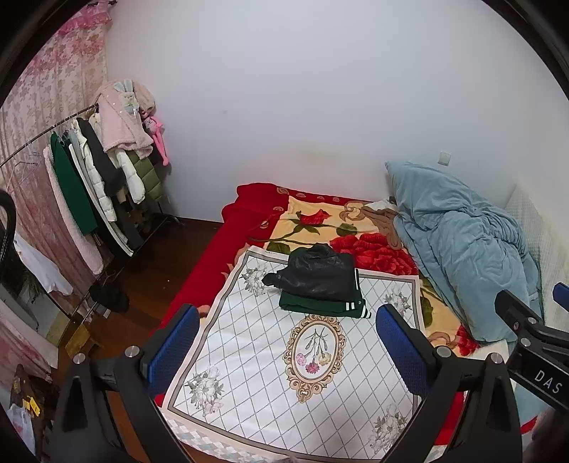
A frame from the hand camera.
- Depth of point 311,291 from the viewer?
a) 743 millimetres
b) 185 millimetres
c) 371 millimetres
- a
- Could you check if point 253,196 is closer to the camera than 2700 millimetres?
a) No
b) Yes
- b
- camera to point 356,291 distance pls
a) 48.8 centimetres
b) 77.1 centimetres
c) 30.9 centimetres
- b
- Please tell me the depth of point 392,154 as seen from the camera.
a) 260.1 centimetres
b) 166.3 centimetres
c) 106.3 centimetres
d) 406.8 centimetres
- c
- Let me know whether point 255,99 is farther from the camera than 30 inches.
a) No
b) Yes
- b
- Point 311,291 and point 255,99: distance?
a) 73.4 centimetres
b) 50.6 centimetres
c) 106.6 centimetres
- c
